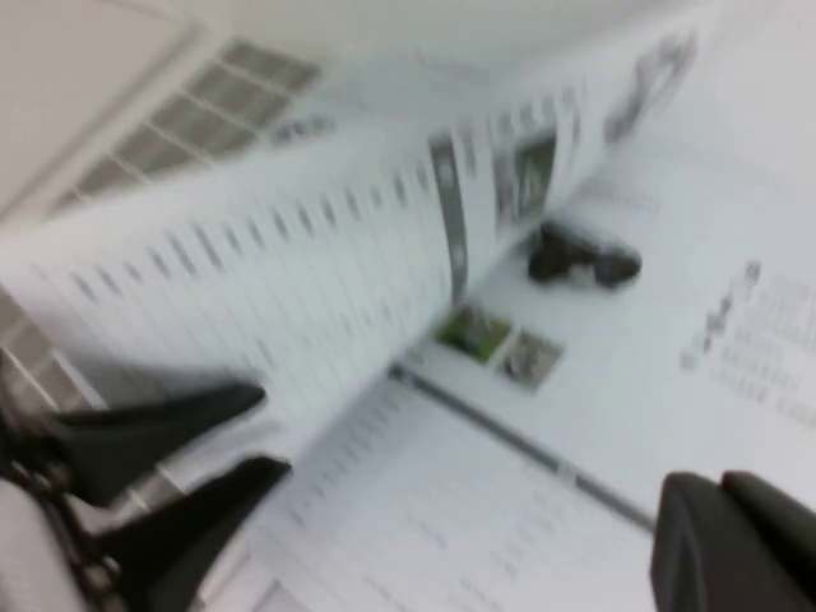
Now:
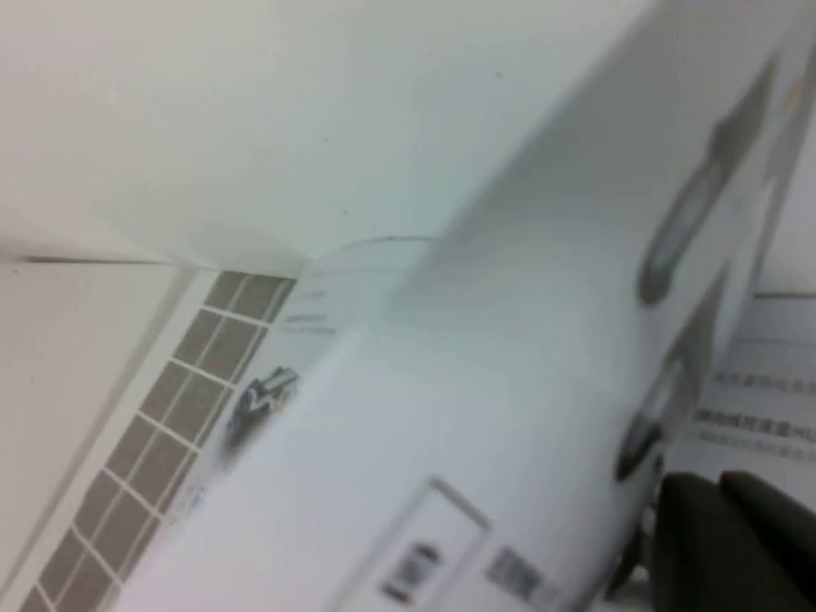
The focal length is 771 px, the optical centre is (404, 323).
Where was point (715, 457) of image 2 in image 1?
[585, 227]
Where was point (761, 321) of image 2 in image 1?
[626, 171]
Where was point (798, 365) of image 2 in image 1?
[637, 193]
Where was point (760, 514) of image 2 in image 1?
on the gripper
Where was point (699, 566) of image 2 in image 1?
on the gripper
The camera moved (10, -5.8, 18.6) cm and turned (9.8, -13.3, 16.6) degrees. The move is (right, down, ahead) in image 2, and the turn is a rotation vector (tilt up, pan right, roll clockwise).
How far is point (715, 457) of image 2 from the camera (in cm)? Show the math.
Match in image 1: (585, 227)
Lens distortion: small
With the camera's turn undone = (585, 227) rotated by (-9.8, 13.3, -16.6) degrees = (763, 278)
Parallax in y = 278 − 457 = -179 px
Pixels from centre = 278 − 323 = -45 px
Depth = (focal length × move down − pixels from centre × move ahead) / parallax = (771 × (-5.8) − (-45) × 18.6) / (-179) = (-4471.8 − (-837)) / (-179) = -3634.8 / (-179) = 20.3 cm
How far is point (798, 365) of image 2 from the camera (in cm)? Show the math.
Match in image 1: (637, 193)
Lens distortion: small
With the camera's turn undone = (637, 193) rotated by (-9.8, 13.3, -16.6) degrees = (807, 226)
Parallax in y = 226 − 365 = -139 px
Pixels from centre = 226 − 323 = -97 px
Depth = (focal length × move down − pixels from centre × move ahead) / parallax = (771 × (-5.8) − (-97) × 18.6) / (-139) = (-4471.8 − (-1804.2)) / (-139) = -2667.6 / (-139) = 19.2 cm
